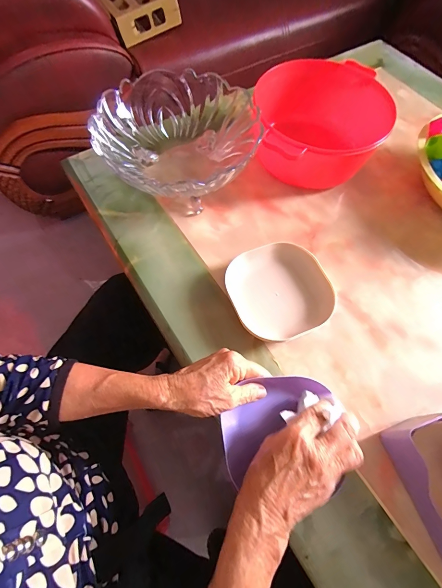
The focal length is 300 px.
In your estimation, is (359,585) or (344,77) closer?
(359,585)

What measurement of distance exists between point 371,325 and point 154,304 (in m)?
0.295

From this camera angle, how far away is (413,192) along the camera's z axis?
49.2 centimetres

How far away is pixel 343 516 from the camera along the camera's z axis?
12.32 inches

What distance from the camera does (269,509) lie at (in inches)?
9.79

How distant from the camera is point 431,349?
0.386 metres

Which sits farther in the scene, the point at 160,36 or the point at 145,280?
the point at 160,36

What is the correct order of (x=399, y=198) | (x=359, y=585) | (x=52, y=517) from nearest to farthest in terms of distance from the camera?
(x=52, y=517) → (x=359, y=585) → (x=399, y=198)

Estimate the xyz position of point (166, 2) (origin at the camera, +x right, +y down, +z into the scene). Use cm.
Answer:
(-14.3, -76.7, 77.8)

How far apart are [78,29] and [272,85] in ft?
1.898

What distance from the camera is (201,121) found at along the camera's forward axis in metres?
0.499

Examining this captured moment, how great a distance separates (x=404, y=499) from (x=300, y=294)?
0.818ft

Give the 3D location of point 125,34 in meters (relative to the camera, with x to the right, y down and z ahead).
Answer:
(-0.259, -0.707, 0.806)

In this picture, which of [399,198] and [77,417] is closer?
[77,417]

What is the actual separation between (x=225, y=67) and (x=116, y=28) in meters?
0.330

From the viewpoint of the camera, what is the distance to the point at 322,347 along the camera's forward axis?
0.384 meters

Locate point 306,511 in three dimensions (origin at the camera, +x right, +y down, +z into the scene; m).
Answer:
(0.075, 0.190, 0.260)

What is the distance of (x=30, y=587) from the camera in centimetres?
21.6

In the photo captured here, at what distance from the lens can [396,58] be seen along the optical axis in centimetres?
67.9

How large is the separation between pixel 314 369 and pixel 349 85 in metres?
0.473

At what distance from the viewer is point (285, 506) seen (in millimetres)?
250

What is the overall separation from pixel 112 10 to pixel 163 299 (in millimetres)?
1092

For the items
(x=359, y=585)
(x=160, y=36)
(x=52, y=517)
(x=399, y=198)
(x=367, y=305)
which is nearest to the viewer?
(x=52, y=517)
